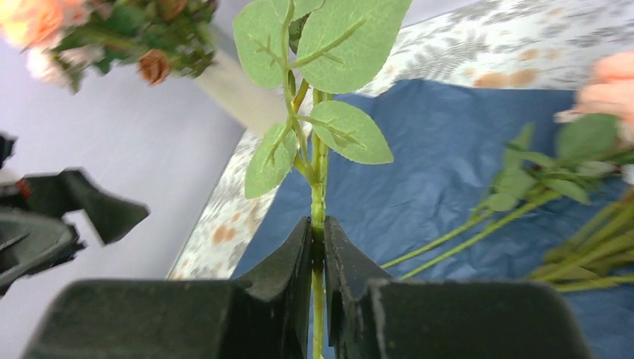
How far away does the spot at (x=260, y=111) sit from the point where this was shot? Answer: Roughly 24.2 inches.
Need to know if the spot at (x=263, y=256) is further from the camera than the spot at (x=79, y=148). Answer: no
In three-dimensional space, how far apart are the spot at (x=79, y=148) and the spot at (x=260, y=111)? Answer: That's roughly 16.3 inches.
Guess how far the spot at (x=465, y=114) is from the lens. Answer: 15.3 inches, roughly.
